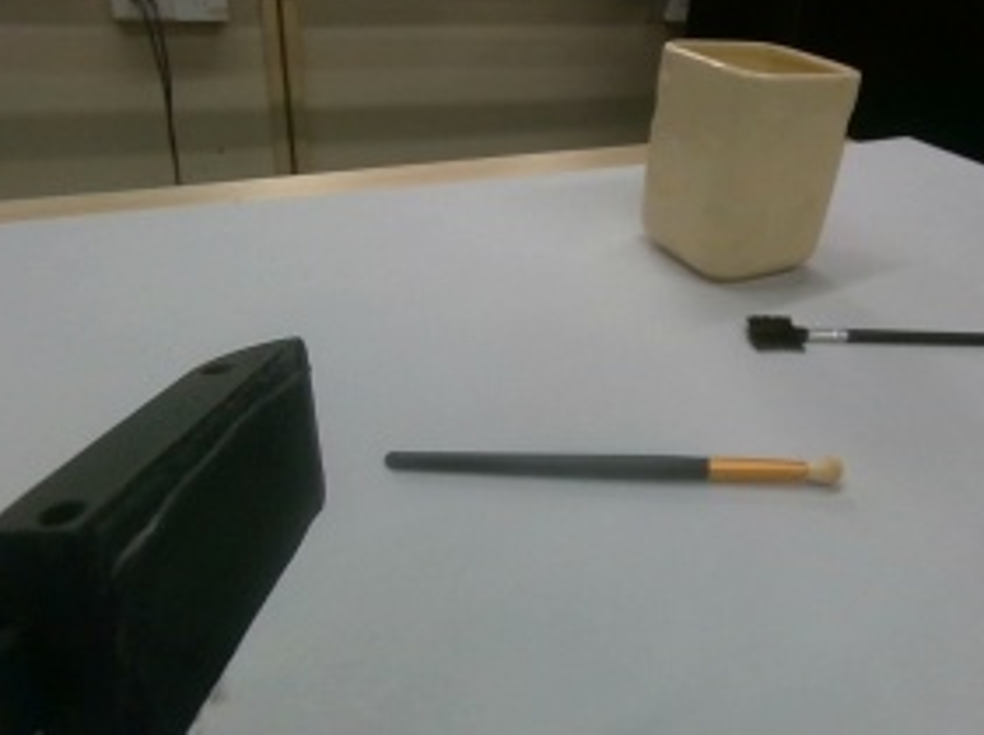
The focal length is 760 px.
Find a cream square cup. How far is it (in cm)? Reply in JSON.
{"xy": [754, 106], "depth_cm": 35.6}
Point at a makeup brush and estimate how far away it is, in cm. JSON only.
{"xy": [775, 334], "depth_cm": 35.7}
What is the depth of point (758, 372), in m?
0.332
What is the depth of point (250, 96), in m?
1.406
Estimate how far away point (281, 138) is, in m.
1.470
